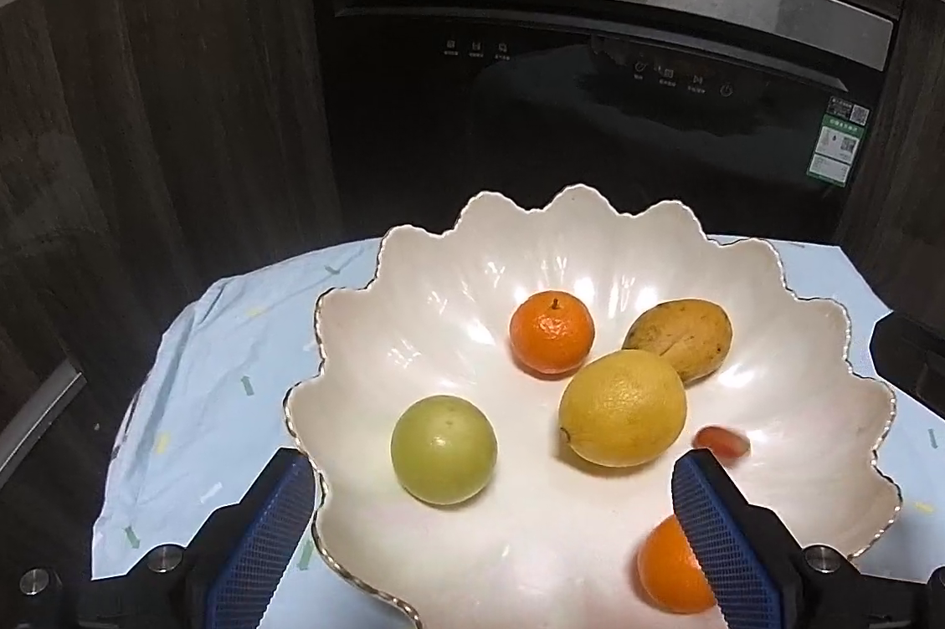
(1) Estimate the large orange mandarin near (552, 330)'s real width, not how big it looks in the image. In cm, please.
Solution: 5 cm.
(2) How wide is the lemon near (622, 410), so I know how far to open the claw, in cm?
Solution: 6 cm.
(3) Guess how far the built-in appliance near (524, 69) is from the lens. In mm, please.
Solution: 463 mm.
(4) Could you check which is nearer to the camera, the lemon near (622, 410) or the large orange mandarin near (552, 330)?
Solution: The lemon.
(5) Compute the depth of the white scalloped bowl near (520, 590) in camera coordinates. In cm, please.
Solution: 20 cm.
